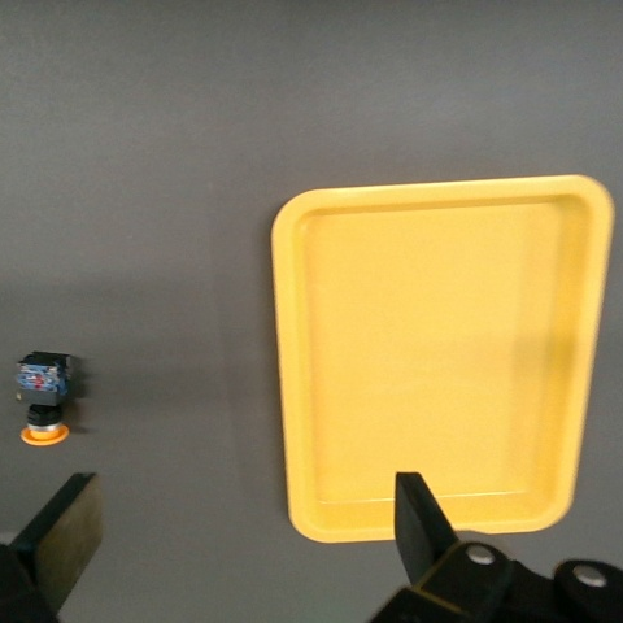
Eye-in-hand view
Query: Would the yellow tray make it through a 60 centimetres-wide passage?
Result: yes
